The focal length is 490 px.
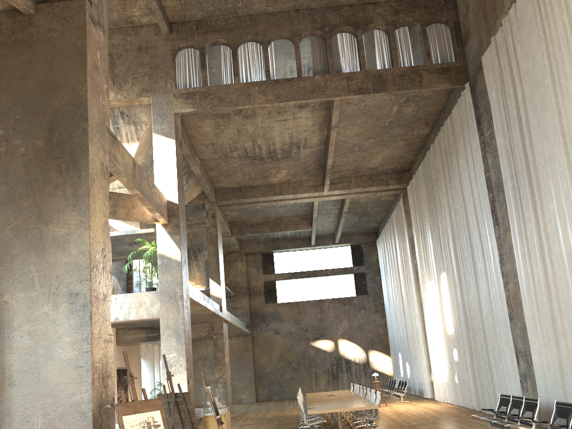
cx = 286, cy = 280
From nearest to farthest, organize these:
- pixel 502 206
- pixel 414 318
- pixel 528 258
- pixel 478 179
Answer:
1. pixel 528 258
2. pixel 502 206
3. pixel 478 179
4. pixel 414 318

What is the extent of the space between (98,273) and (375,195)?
17.2m

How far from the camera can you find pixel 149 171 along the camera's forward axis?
15.7 metres

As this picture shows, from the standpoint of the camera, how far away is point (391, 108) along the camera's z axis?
597 inches

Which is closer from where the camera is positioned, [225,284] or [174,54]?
[174,54]

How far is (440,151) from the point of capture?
50.9ft

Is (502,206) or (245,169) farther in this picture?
(245,169)

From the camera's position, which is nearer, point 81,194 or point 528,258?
point 81,194

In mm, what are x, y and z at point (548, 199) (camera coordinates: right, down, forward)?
(5023, -1565, 9401)

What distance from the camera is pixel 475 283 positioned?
13.4m

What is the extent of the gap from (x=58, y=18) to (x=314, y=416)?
1051 centimetres

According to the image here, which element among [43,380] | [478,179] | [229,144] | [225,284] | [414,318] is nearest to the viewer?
[43,380]

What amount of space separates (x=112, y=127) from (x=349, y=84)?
6.79m

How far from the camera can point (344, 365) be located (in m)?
28.4

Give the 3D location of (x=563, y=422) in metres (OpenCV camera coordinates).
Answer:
(4.48, 2.29, 7.94)

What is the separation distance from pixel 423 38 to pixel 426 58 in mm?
592

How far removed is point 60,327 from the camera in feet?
17.7

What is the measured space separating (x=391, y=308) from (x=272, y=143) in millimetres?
12674

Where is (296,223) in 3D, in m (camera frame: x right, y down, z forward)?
(0.57, -3.00, 25.79)

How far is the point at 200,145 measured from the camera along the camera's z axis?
16520mm

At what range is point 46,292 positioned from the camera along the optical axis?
548 centimetres

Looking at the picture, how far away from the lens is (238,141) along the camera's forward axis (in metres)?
16.5

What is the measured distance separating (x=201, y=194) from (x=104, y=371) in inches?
619
